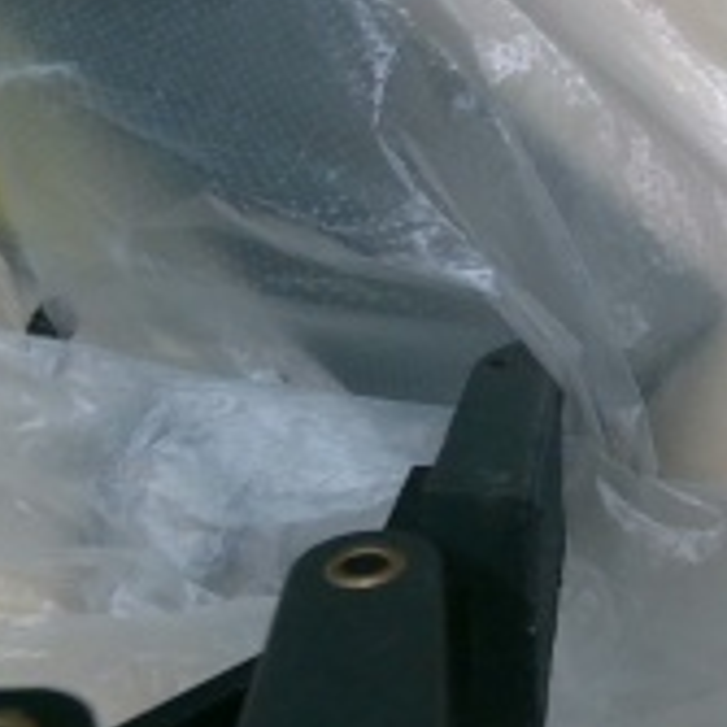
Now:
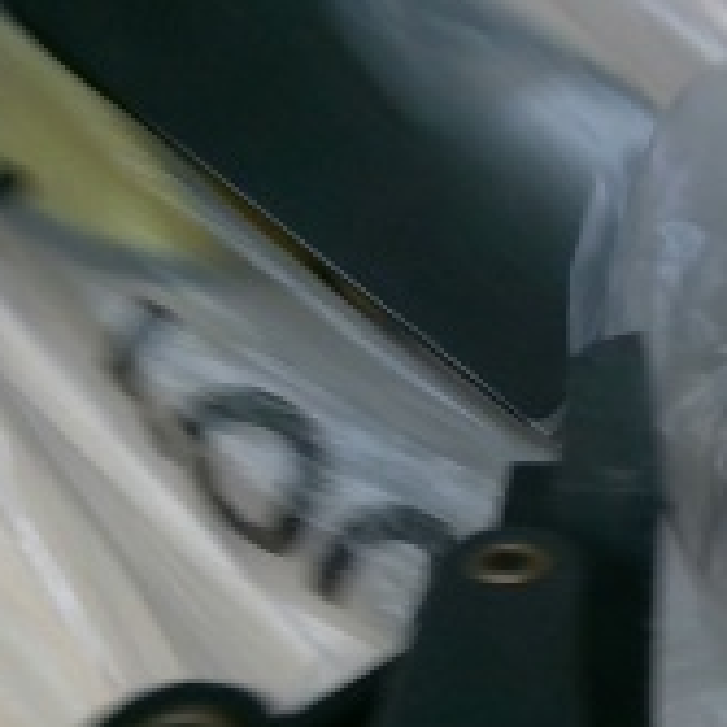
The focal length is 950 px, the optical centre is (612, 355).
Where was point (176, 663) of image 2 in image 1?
out of view
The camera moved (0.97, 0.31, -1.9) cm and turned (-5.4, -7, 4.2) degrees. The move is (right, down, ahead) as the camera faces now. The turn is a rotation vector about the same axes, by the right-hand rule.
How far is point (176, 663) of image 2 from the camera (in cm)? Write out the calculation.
In image 1: out of view, so can't triangulate
Depth: about 17.8 cm
